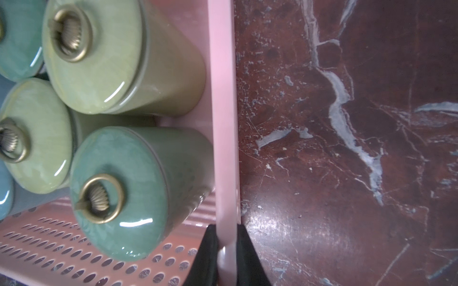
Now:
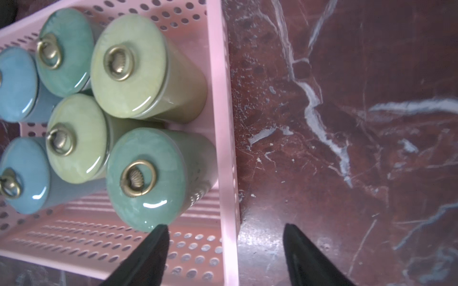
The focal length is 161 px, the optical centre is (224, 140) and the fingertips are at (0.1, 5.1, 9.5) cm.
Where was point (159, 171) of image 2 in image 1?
[129, 190]
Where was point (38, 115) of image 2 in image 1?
out of view
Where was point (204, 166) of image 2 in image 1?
[201, 171]
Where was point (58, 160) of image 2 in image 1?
[11, 164]
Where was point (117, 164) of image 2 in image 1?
[79, 176]
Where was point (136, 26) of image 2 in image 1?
out of view
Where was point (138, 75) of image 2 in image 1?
[102, 53]
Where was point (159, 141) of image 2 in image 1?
[133, 147]
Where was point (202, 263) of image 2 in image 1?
out of view
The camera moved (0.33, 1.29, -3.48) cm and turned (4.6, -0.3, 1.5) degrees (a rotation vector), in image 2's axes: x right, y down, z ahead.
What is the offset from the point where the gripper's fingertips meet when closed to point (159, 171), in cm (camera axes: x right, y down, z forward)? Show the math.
In image 1: (129, 190)
Lens distortion: small
With the camera's turn undone = (129, 190) rotated by (-4.6, 0.3, -1.5) degrees = (129, 207)
Parallax in y = 207 - 171 = 36 px
Pixels from centre = 207 - 140 = 67 px
Depth = (focal length · move down - pixels from centre · move ahead) / parallax = (161 · 1.29 - 67 · (-3.48)) / 36 = (207.69 - (-233.16)) / 36 = 440.85 / 36 = 12.2 cm
Right of the camera ≈ -4.9 cm
Down from the camera ≈ 2.1 cm
From the fingertips = (right, down, depth) - fingertips = (-4.9, 2.1, 12.2) - (0.1, 5.1, 9.5) = (-5.0, -3.0, 2.7) cm
Between the fingers? no
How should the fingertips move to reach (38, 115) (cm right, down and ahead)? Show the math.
In image 1: out of view, so can't triangulate
Estimated depth ≈ 18.8 cm
Right of the camera ≈ -21.9 cm
Down from the camera ≈ -2.7 cm
From the fingertips = (right, down, depth) - fingertips = (-21.9, -2.7, 18.8) - (0.1, 5.1, 9.5) = (-22.0, -7.8, 9.3) cm
Between the fingers? no
